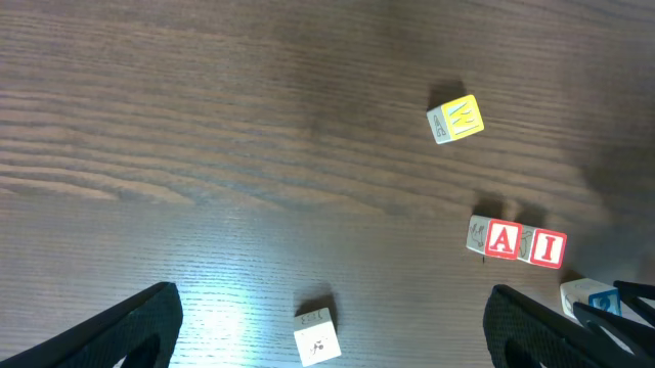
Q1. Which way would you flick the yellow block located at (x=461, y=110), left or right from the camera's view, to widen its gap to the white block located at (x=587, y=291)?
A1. Left

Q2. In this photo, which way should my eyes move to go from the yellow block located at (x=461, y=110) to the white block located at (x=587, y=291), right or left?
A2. Right

